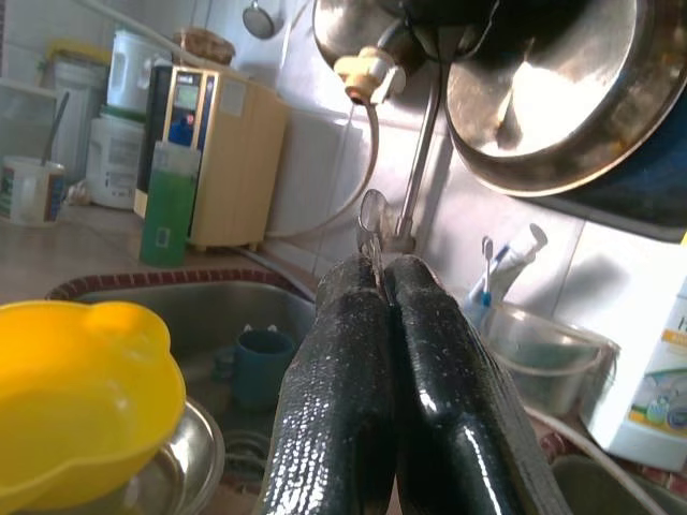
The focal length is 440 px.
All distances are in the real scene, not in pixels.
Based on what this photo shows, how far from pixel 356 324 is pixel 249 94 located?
69.3cm

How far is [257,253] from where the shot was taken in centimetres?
80.5

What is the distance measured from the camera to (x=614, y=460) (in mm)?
413

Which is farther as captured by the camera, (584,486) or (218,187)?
(218,187)

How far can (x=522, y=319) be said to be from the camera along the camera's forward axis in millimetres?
448

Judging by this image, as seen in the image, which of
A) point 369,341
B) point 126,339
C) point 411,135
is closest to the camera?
point 369,341

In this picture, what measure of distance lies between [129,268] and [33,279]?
0.12 metres

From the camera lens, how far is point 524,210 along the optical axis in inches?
21.93

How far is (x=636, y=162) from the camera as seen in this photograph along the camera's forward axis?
17.15 inches

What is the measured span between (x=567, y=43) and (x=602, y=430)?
1.271ft

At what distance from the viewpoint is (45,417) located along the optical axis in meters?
0.22

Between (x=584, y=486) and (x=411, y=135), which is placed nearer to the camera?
(x=584, y=486)

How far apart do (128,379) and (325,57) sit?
1.661 feet

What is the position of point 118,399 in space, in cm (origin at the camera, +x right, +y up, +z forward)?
(-13.2, -8.7, 24.9)

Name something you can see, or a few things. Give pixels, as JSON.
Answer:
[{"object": "spoon", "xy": [374, 217]}]

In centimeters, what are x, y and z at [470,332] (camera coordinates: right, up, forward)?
(2.0, -1.3, 6.8)

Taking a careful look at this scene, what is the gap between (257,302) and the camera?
68.8 centimetres

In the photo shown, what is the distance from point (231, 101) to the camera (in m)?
0.67
